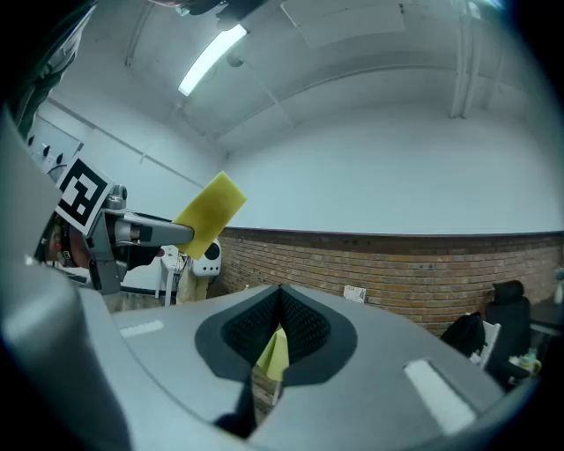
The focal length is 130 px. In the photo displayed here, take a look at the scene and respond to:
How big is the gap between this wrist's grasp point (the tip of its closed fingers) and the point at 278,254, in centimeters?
135.4

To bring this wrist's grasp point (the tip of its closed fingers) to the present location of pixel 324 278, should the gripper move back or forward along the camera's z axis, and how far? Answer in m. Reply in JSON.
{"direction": "forward", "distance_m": 0.985}

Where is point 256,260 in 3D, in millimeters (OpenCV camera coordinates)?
(-309, 462, 1560)

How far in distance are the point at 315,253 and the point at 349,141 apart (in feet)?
4.039

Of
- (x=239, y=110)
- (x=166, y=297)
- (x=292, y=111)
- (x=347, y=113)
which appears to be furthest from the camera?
(x=239, y=110)

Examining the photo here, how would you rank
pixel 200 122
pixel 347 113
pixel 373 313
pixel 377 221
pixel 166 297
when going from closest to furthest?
pixel 373 313 < pixel 377 221 < pixel 166 297 < pixel 347 113 < pixel 200 122

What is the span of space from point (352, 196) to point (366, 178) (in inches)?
8.66

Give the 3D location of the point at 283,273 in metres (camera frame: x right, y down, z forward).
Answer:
(0.017, 0.529, 1.316)

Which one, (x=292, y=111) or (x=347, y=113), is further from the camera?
(x=292, y=111)

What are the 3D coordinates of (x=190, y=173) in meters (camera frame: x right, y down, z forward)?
(-1.664, -0.883, 2.096)

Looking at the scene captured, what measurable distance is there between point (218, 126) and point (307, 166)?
198.5 centimetres

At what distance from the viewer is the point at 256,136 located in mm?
2188

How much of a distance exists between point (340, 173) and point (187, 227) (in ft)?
4.292

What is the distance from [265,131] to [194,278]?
2.392 metres

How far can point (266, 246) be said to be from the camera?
1.542 m

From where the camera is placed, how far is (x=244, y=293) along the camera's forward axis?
0.092m

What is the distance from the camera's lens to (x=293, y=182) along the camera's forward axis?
4.771ft

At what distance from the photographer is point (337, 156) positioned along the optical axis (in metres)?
1.243

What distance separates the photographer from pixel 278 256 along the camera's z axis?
140.9 cm

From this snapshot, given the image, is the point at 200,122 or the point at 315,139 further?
the point at 200,122

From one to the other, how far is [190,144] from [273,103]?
167.3cm

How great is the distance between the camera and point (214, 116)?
1.833 meters

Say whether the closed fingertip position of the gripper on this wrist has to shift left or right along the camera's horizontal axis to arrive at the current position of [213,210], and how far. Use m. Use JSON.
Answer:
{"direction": "left", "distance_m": 0.106}

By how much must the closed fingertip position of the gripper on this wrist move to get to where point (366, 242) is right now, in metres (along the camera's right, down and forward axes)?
(0.714, 0.120, 0.896)

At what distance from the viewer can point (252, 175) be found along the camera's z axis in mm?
1923

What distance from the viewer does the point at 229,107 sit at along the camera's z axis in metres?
1.672
